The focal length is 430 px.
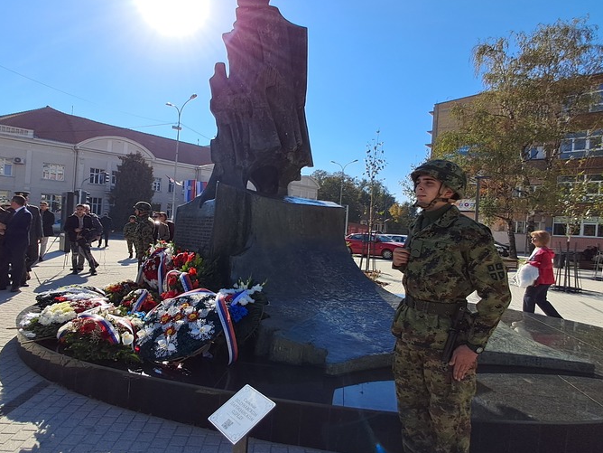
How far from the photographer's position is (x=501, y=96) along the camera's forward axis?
18843 millimetres

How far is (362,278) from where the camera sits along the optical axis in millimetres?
5604

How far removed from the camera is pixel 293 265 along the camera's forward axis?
17.0ft

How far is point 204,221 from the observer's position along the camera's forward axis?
217 inches

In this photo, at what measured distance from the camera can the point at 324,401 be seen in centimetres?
311

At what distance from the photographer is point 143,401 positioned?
11.0 ft

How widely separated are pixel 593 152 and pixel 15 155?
4257cm

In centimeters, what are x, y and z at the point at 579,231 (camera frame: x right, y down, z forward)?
(2071, 39, 3320)

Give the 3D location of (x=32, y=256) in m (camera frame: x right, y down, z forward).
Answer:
(-6.58, 0.72, 10.37)

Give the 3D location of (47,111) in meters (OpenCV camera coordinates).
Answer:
(-26.64, -12.01, 44.39)

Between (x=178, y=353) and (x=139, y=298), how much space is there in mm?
1534

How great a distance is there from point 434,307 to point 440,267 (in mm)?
219

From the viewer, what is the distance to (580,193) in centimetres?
1834

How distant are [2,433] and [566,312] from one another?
10.5 m

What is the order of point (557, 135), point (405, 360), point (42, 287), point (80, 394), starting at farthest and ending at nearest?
1. point (557, 135)
2. point (42, 287)
3. point (80, 394)
4. point (405, 360)

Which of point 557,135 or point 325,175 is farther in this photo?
point 325,175

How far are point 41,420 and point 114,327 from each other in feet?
2.92

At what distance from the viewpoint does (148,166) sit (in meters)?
42.3

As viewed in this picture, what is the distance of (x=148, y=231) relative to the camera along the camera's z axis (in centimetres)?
800

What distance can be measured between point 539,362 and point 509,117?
56.0 ft

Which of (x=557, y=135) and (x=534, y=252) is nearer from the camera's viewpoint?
(x=534, y=252)

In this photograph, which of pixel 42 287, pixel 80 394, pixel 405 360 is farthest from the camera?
pixel 42 287
